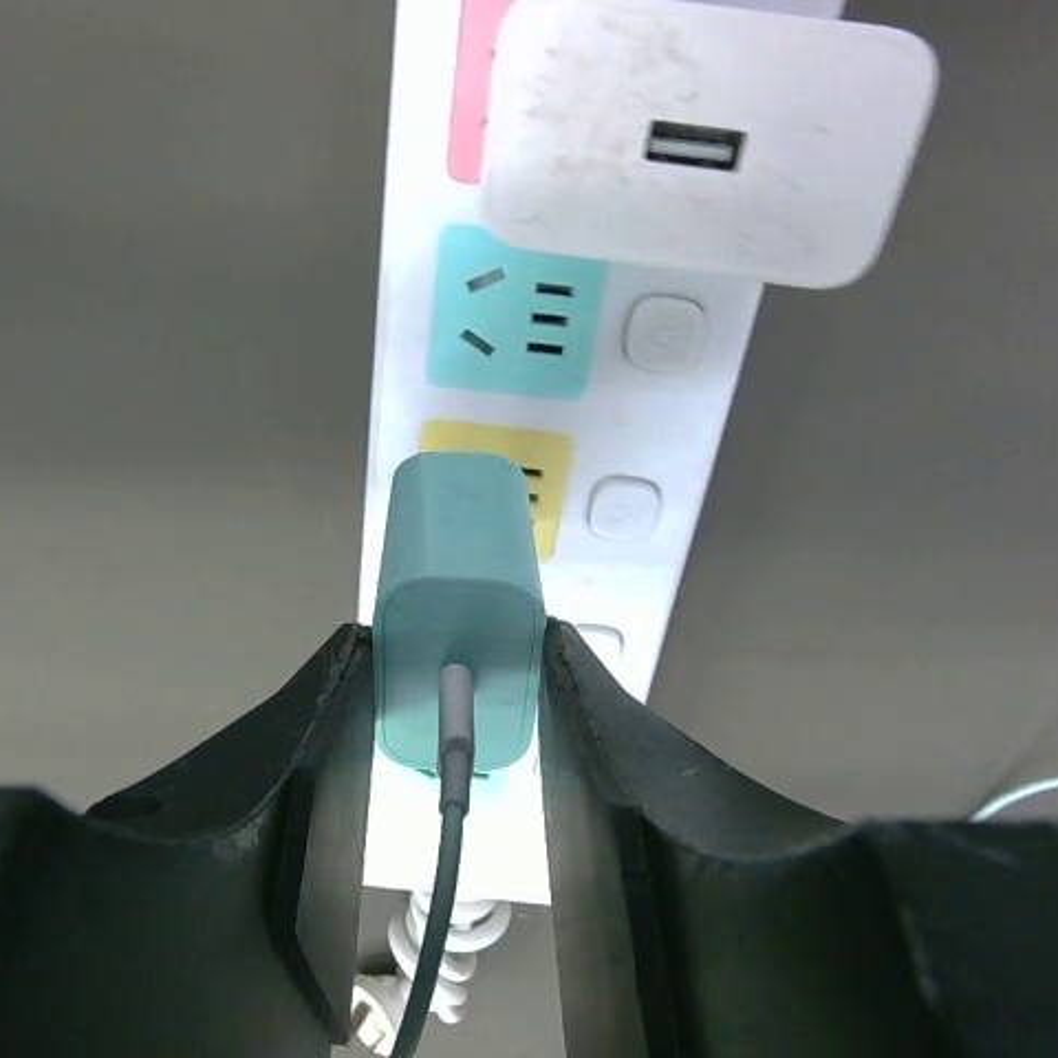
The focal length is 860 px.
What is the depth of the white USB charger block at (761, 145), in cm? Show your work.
True size ≈ 5.4 cm
Opposite edges: (489, 110), (911, 165)
Size in pixels = √((911 − 489)² + (165 − 110)²) = 426 px
Distance from the camera = focal length × true size ÷ size in pixels = 860 × 5.4 ÷ 426 = 10.9 cm
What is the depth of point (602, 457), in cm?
19.3
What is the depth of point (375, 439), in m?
0.195
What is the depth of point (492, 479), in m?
0.154
